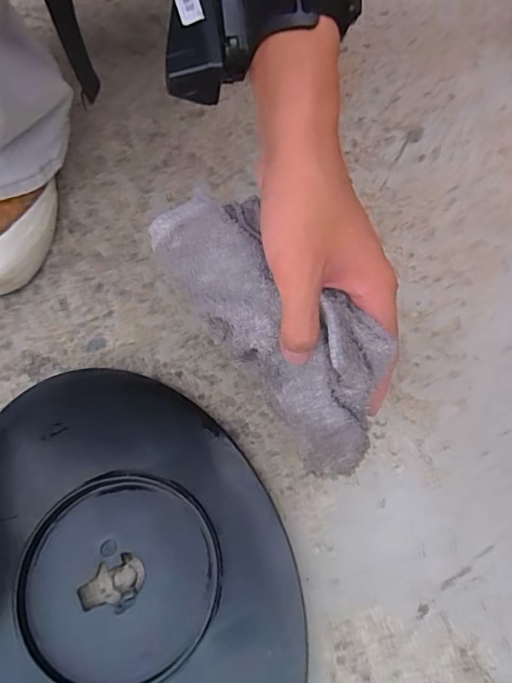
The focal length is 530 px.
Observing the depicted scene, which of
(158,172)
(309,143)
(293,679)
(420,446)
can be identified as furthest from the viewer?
(158,172)

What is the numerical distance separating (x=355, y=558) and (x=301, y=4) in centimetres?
34.0

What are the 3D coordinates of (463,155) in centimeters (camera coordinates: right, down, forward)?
(19.6, -17.5, 48.7)

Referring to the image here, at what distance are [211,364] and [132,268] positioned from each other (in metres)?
0.118

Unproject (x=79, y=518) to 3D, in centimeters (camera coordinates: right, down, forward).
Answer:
(-12.2, 12.3, 38.4)

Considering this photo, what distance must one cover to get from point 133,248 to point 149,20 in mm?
308

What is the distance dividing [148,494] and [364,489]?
0.156 m

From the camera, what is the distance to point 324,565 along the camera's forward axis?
0.371 m

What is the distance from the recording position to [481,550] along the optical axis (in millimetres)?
363

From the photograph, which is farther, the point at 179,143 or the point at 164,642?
the point at 179,143

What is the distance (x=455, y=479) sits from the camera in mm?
383

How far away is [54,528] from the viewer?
0.381 meters

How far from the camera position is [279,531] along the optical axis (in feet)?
1.224

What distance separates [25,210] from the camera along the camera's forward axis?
465mm

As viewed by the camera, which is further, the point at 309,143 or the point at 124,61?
the point at 124,61

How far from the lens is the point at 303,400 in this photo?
29.7 centimetres

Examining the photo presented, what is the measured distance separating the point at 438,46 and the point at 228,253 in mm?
405

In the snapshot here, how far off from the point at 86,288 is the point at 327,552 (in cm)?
29.3

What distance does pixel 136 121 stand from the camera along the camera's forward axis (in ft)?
1.770

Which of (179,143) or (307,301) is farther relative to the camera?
(179,143)

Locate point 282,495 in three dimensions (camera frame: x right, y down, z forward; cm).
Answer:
(2.0, 11.1, 39.3)

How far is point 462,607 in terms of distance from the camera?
0.354m

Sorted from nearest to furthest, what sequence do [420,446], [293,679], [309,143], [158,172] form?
1. [309,143]
2. [293,679]
3. [420,446]
4. [158,172]
